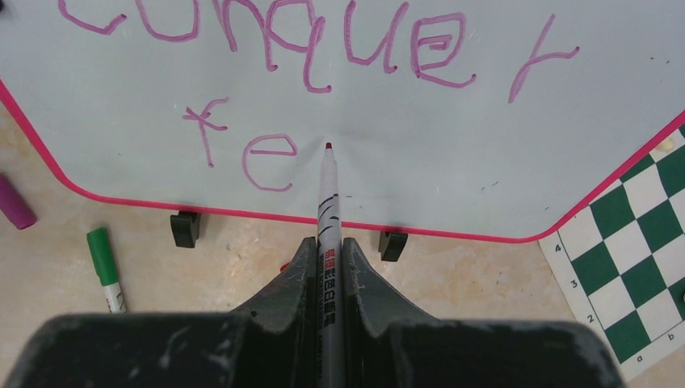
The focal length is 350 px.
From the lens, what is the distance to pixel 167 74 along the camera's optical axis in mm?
158

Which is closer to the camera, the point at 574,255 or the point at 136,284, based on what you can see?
the point at 136,284

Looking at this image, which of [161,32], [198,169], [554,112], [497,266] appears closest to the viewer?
[161,32]

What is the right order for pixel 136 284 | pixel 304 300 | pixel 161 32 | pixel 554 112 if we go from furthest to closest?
pixel 136 284 > pixel 554 112 > pixel 161 32 > pixel 304 300

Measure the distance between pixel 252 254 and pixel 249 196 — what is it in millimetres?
67

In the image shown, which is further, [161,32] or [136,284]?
[136,284]

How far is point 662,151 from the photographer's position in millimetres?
309

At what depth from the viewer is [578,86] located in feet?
0.527

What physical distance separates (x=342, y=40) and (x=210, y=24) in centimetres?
5.4

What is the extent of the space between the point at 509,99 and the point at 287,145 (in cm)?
11.5

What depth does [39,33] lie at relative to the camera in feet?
0.472

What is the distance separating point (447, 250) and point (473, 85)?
0.543 feet

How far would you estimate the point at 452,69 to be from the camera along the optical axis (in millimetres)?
155

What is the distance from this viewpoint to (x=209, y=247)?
27.0 cm

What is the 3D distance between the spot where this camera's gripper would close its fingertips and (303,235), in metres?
0.132

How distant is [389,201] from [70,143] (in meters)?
0.189

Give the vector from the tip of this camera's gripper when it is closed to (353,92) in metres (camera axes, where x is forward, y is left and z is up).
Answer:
(0.016, -0.009, 0.070)

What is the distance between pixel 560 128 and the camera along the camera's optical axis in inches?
7.09

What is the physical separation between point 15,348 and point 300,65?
300mm

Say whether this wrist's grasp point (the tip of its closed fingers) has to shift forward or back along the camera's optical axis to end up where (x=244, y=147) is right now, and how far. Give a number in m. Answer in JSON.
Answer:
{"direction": "forward", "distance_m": 0.045}

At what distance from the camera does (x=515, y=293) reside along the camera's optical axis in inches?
11.90

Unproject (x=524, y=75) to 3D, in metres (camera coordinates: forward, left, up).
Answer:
(0.157, -0.082, 0.055)

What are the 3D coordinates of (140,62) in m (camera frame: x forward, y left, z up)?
(0.154, 0.090, 0.060)

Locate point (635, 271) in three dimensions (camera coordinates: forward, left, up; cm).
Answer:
(31.4, -26.6, -6.8)

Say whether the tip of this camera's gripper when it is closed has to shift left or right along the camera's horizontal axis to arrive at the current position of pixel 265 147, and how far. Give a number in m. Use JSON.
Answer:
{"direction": "left", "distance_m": 0.039}

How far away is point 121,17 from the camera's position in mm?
139

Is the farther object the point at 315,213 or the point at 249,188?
the point at 315,213
